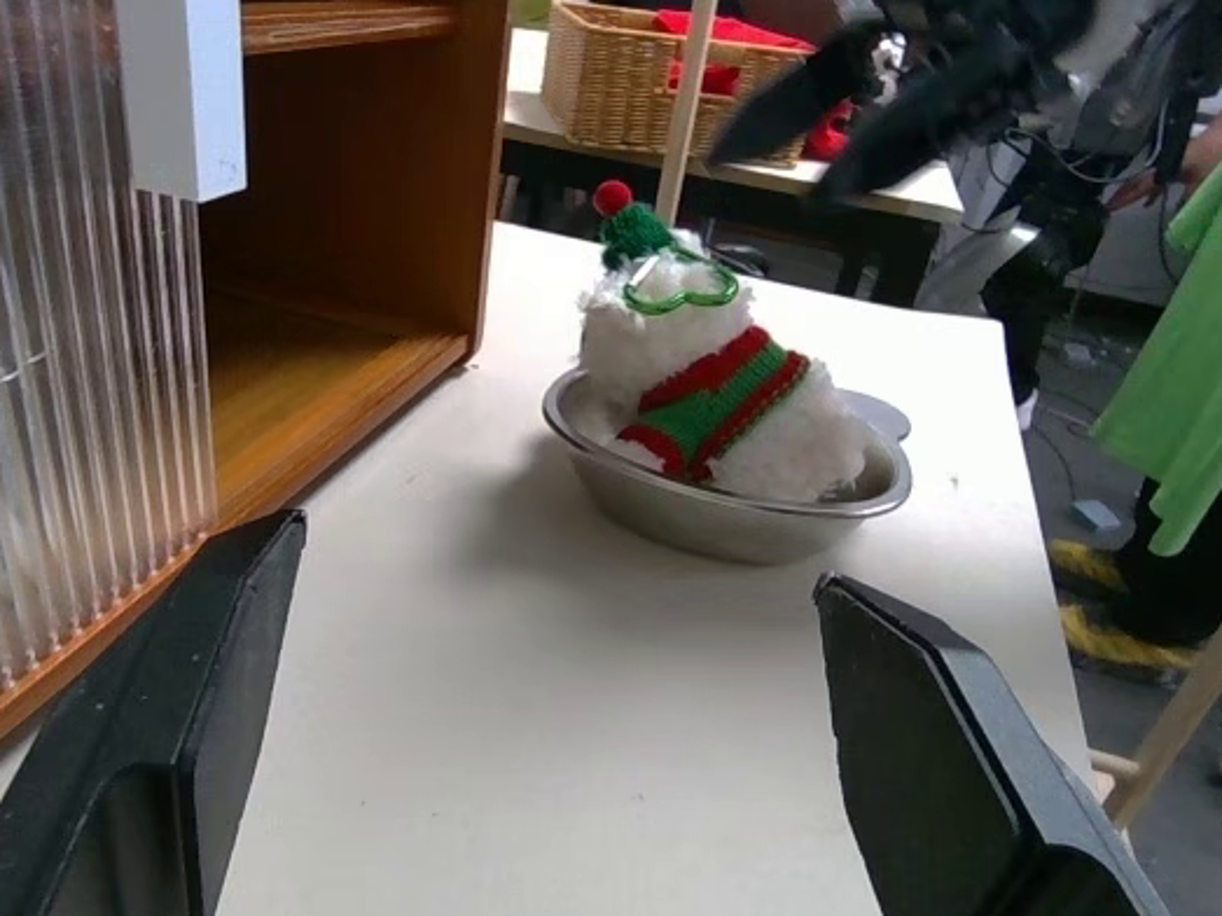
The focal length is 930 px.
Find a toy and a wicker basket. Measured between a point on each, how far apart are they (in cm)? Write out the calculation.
Toy: at (711, 405), depth ≈ 34.8 cm
Wicker basket: at (608, 96), depth ≈ 100.9 cm
Gap in the image plane ≈ 41.1 cm
Depth gap = 100.9 − 34.8 = 66.1 cm
Total distance = √(gap in the image plane² + depth gap²) = √(41.1² + 66.1²) = 77.8 cm
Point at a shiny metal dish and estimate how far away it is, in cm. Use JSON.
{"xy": [706, 522], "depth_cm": 34.1}
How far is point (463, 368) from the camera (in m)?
0.479
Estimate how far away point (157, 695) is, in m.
0.072
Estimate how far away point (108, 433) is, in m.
0.231
